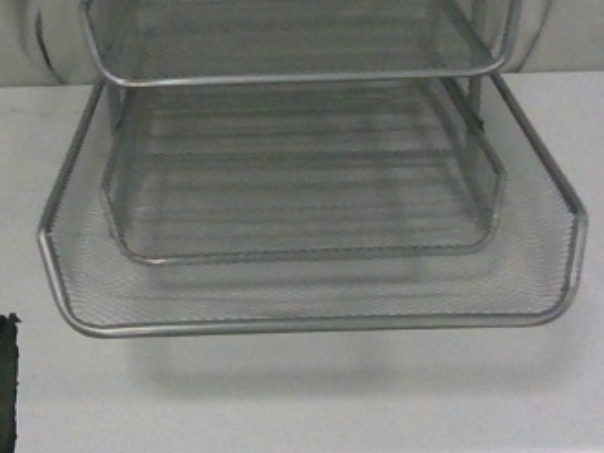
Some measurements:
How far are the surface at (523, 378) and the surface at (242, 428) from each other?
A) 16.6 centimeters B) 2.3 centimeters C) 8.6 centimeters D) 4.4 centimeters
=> A
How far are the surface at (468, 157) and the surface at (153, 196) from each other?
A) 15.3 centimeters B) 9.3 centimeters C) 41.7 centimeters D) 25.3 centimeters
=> D
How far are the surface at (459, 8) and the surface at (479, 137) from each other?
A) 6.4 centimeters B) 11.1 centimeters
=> B
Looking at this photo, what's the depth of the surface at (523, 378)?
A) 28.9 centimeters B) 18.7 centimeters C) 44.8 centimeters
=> C
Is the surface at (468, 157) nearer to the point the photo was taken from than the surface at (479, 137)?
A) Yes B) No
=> B
